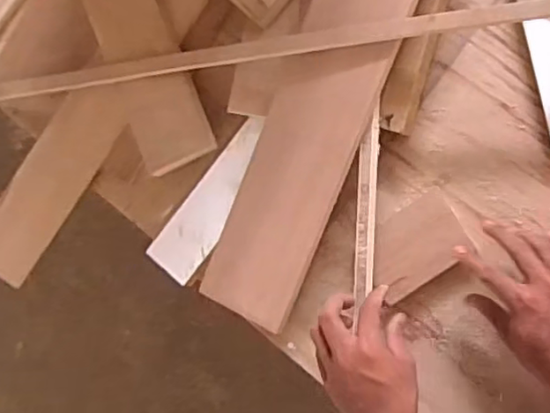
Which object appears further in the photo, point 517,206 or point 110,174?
point 110,174

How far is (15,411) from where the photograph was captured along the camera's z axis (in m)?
1.848

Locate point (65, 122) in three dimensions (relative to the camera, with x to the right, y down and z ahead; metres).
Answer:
(-0.234, -0.096, 0.799)

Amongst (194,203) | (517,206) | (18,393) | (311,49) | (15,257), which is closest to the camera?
(517,206)

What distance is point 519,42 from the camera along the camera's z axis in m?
0.627

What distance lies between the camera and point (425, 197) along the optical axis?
0.641 metres

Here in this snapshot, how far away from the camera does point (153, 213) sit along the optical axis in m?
0.774

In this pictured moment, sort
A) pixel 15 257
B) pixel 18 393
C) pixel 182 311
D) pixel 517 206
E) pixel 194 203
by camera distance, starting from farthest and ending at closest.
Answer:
1. pixel 18 393
2. pixel 182 311
3. pixel 15 257
4. pixel 194 203
5. pixel 517 206

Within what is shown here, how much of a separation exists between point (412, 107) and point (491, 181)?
117mm

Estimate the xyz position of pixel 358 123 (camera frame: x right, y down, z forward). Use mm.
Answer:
(90, -88, 641)

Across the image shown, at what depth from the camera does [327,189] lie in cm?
65.5

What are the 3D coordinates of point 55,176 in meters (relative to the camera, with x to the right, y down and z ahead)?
(-0.250, -0.034, 0.809)

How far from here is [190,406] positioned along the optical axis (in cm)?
158.4

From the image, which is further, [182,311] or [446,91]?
[182,311]

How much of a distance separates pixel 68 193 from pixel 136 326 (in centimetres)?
95.5

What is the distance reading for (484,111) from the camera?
63.3cm

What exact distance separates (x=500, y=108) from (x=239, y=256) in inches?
12.98

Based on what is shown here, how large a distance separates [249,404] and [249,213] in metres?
0.942

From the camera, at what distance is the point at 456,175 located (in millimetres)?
639

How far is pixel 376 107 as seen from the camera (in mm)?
640

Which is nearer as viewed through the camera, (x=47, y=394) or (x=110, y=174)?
(x=110, y=174)

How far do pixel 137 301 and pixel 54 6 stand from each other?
1.006m

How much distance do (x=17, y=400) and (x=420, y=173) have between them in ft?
5.151
